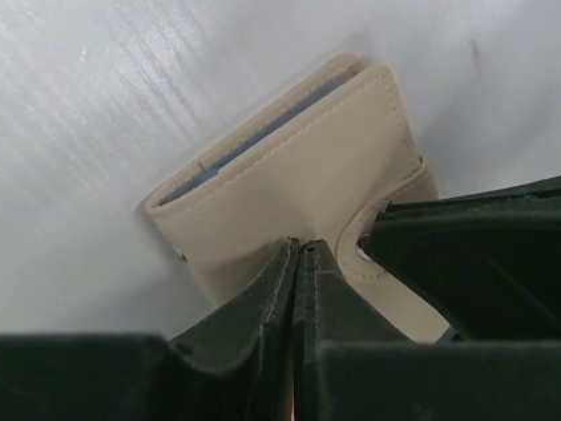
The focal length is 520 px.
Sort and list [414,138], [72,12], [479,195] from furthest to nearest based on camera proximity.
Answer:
[414,138], [479,195], [72,12]

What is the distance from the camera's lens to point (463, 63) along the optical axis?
0.591 ft

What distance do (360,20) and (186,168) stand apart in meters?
0.069

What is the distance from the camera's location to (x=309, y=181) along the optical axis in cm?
15.3

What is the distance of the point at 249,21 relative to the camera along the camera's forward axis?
138mm

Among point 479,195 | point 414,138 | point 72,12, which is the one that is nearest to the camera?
point 72,12

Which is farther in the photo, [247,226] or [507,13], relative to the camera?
[507,13]

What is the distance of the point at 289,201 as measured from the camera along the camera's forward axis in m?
0.152

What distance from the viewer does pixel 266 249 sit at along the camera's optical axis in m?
0.155

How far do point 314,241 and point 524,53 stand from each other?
0.121 m

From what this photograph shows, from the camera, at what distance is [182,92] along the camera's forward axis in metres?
0.135

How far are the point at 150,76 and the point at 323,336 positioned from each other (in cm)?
8.2

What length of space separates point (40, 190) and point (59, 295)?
0.028 metres

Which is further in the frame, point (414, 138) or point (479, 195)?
point (414, 138)

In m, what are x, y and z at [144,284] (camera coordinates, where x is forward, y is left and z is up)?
(0.146, 0.037, -0.020)

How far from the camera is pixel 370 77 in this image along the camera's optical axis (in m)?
0.152

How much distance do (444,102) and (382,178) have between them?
0.042m

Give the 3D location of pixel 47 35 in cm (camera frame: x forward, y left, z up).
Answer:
(11.7, 5.1, 3.9)

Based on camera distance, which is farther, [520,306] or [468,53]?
[468,53]

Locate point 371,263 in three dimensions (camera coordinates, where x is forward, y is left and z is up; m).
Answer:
(0.174, -0.031, -0.018)

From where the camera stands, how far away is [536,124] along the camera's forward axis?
21.1 cm

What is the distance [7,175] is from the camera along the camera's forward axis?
0.401 ft

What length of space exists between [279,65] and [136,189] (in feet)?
0.170
